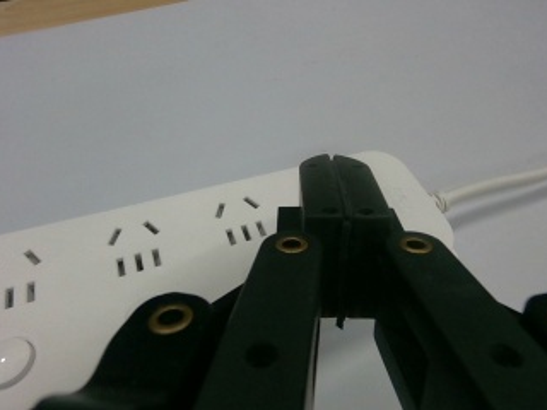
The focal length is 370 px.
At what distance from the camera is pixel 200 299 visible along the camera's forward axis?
6.7cm

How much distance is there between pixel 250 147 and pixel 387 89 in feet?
0.413

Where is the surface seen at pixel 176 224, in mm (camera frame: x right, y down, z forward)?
(-39, 8, 157)

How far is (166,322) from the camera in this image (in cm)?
6.4

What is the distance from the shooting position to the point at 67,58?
286 mm

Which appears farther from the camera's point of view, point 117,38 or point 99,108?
point 117,38

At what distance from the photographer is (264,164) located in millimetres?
226

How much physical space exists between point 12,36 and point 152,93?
0.132 m

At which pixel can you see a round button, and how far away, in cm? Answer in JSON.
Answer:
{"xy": [4, 363], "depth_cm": 12.0}

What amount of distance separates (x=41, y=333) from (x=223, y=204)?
7.8cm

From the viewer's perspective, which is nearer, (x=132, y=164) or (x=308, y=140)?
(x=132, y=164)

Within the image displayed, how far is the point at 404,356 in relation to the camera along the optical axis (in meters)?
0.069

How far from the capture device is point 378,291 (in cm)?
8.3

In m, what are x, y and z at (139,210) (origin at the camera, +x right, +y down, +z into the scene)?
(-0.056, 0.002, 0.160)

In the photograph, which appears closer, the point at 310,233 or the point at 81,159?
the point at 310,233

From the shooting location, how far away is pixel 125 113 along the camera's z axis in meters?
0.249

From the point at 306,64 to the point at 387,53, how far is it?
76 millimetres

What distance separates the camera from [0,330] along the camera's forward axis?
12.8 centimetres
